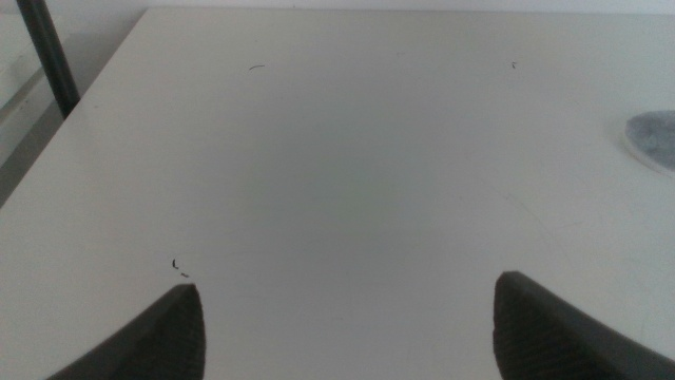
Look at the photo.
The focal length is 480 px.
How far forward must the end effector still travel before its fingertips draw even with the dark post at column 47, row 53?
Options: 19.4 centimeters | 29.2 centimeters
29.2 centimeters
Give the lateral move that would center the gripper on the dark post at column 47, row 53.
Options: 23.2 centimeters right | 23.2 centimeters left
23.2 centimeters left
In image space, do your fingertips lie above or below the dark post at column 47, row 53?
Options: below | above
below
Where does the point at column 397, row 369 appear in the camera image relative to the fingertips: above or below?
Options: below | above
below
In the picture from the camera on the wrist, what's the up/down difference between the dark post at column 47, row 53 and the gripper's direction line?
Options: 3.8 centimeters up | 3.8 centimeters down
3.8 centimeters up
